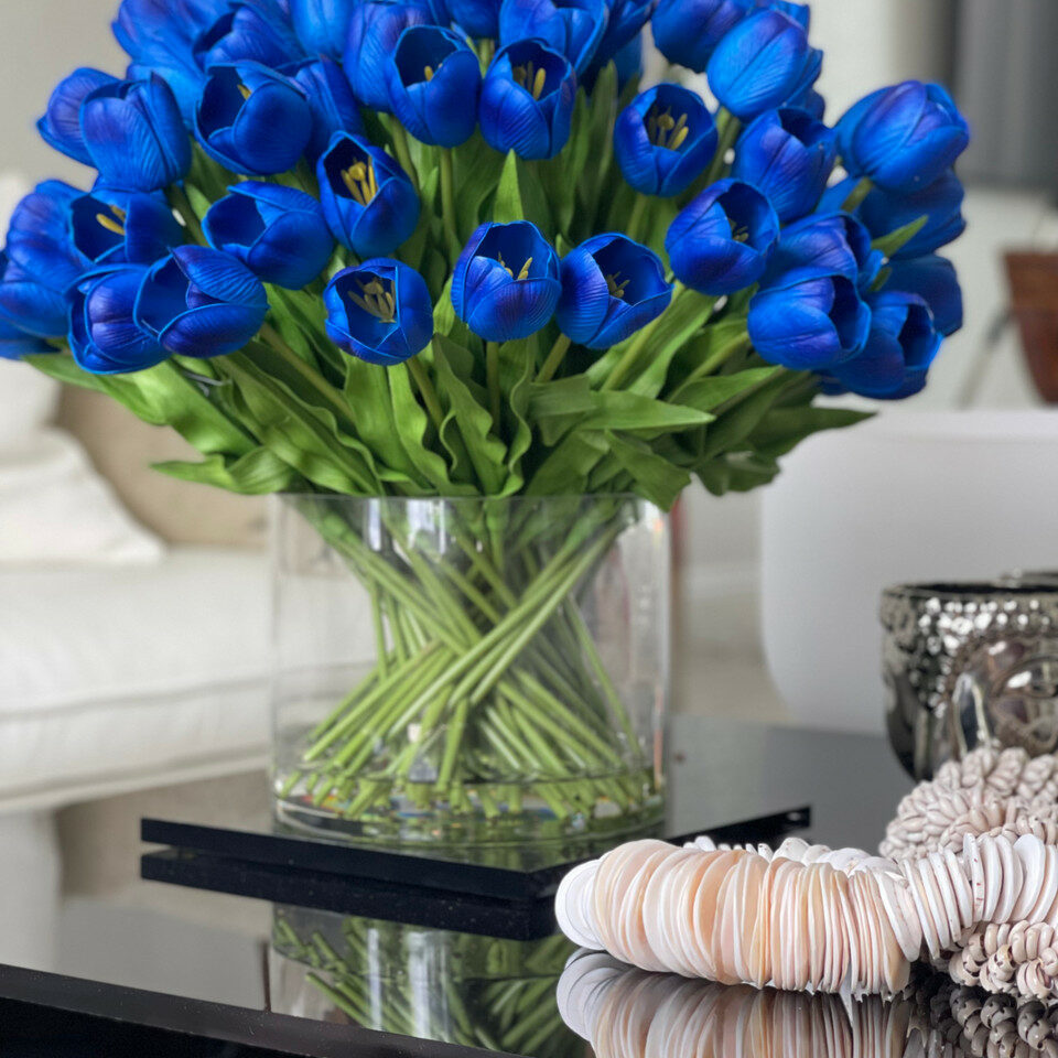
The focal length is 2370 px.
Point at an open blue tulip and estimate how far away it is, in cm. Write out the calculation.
Position in the image: (201, 302)
Edge pixels: (136, 299), (267, 306)
Size in pixels = √((267 - 136)² + (306 - 299)²) = 131 px
Physical size ≈ 5.8 cm
Depth = focal length · physical size / size in pixels = 2370 · 5.8 / 131 = 104.9 cm
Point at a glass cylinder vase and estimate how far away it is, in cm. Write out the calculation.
Position in the image: (468, 667)
Edge pixels: (277, 670), (667, 664)
Size in pixels = √((667 - 277)² + (670 - 664)²) = 390 px
Physical size ≈ 19.4 cm
Depth = focal length · physical size / size in pixels = 2370 · 19.4 / 390 = 117.9 cm
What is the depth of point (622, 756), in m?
1.209
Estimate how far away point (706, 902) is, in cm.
91.8
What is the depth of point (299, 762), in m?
1.222
